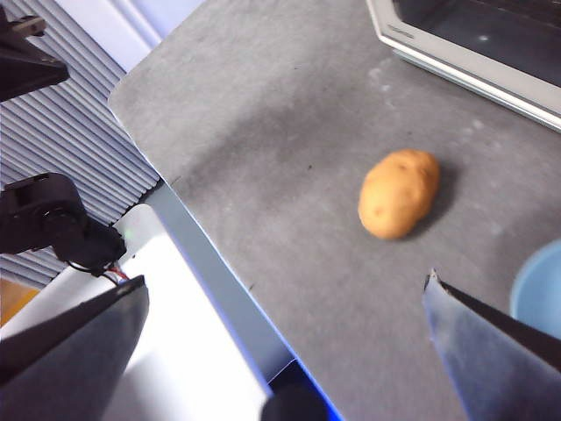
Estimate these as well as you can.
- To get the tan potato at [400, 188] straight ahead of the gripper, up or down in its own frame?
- down
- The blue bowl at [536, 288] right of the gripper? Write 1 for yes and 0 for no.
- 1
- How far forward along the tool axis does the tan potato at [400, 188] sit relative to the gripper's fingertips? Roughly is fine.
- 23 cm
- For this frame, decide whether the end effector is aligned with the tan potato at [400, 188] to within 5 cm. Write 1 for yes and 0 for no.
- 0
